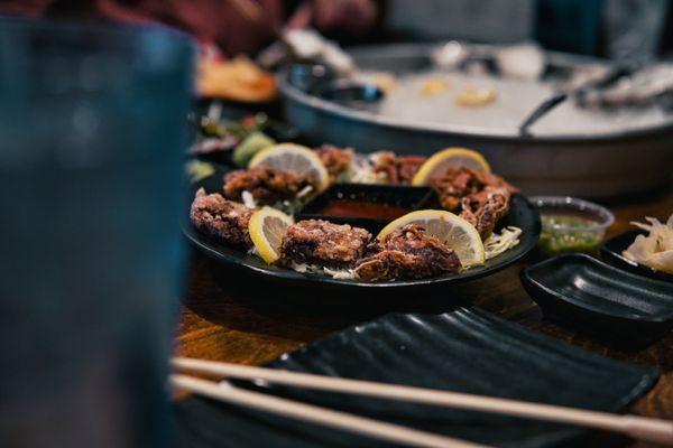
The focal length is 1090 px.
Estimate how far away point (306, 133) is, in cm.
109.6
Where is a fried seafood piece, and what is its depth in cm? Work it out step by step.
Location: (406, 257)
Edge pixels: (358, 261), (454, 252)
Size in pixels = √((454 - 358)² + (261 - 252)²) = 96 px
True size ≈ 6.2 cm
Distance from the camera = focal length × true size / size in pixels = 1090 × 6.2 / 96 = 70.4 cm
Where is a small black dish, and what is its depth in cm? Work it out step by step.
Location: (368, 195)
Edge pixels: (295, 214), (436, 197)
Size in pixels = √((436 - 295)² + (214 - 197)²) = 142 px
True size ≈ 10.9 cm
Distance from the camera = focal length × true size / size in pixels = 1090 × 10.9 / 142 = 83.7 cm
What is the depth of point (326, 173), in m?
0.879
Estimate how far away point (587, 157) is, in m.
0.982
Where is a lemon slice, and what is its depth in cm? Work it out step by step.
Location: (445, 233)
Edge pixels: (400, 216), (483, 250)
Size in pixels = √((483 - 400)² + (250 - 216)²) = 90 px
True size ≈ 6.1 cm
Distance from the camera = focal length × true size / size in pixels = 1090 × 6.1 / 90 = 73.9 cm
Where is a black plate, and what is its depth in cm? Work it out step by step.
Location: (284, 274)
Edge pixels: (206, 254), (533, 248)
Size in pixels = √((533 - 206)² + (254 - 248)²) = 327 px
True size ≈ 22.0 cm
Distance from the camera = focal length × true size / size in pixels = 1090 × 22.0 / 327 = 73.3 cm
